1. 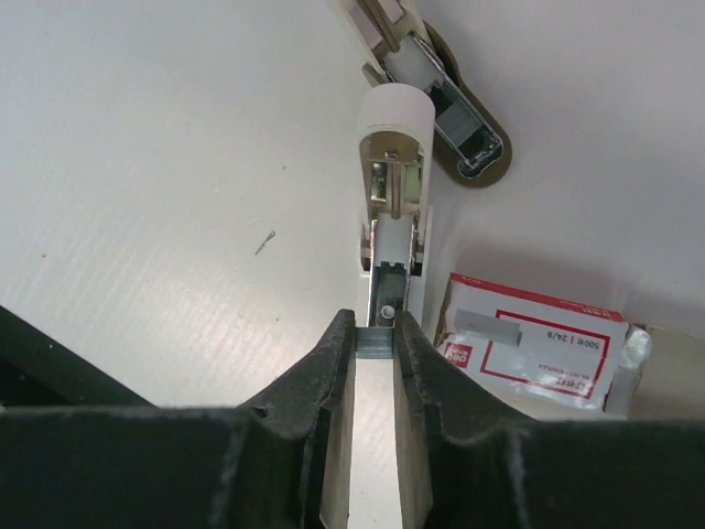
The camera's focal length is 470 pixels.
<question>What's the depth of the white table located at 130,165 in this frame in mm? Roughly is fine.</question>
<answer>210</answer>
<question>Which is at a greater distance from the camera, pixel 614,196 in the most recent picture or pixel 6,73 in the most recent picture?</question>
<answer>pixel 6,73 in the most recent picture</answer>
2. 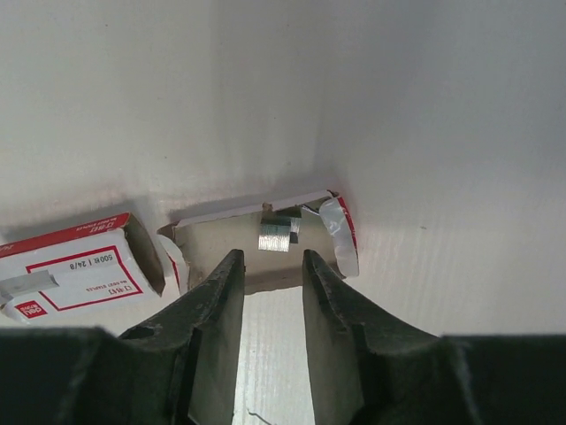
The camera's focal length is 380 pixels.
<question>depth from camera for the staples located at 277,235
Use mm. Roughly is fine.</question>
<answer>161</answer>
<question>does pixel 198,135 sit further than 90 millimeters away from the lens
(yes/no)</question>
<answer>yes</answer>
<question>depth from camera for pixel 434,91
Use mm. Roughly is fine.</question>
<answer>145</answer>
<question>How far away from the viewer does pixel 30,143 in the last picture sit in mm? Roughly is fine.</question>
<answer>153</answer>
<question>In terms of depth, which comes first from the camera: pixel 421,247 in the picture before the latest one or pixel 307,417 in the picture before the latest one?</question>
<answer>pixel 307,417 in the picture before the latest one</answer>
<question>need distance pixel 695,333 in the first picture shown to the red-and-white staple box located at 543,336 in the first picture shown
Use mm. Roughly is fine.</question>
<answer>67</answer>
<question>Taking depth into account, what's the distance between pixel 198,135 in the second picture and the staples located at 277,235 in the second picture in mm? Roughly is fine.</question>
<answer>52</answer>
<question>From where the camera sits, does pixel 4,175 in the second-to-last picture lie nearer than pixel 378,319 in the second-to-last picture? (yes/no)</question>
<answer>no</answer>
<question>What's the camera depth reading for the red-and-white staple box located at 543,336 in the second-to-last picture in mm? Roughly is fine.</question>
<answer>171</answer>
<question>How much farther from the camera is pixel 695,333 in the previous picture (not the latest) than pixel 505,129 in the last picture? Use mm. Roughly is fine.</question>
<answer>29</answer>
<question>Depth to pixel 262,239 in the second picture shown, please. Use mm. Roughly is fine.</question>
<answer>162</answer>
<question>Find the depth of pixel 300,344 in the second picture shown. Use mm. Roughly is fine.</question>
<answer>193</answer>
